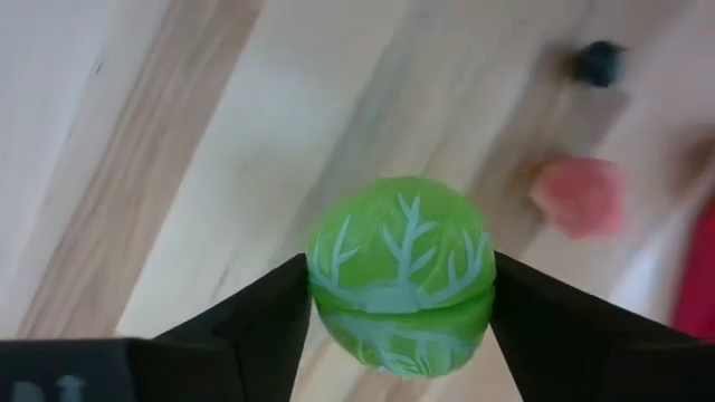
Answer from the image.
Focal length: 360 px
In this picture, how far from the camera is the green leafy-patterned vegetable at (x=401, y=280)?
86 millimetres
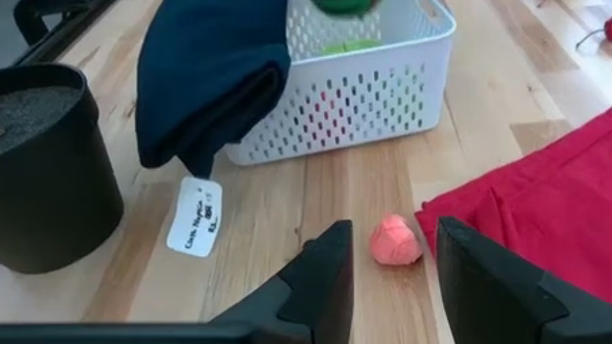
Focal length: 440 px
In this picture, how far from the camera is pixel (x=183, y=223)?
301 millimetres
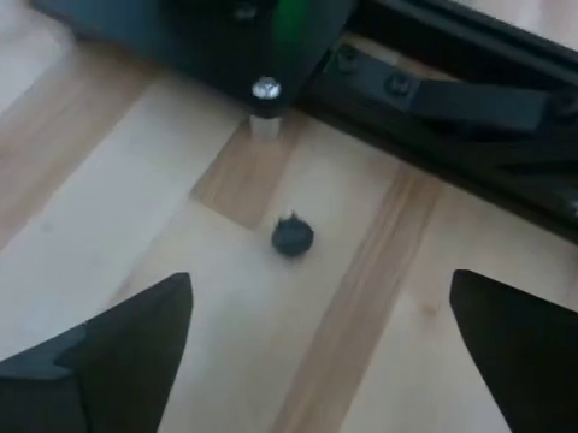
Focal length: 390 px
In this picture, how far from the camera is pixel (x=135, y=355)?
73 millimetres
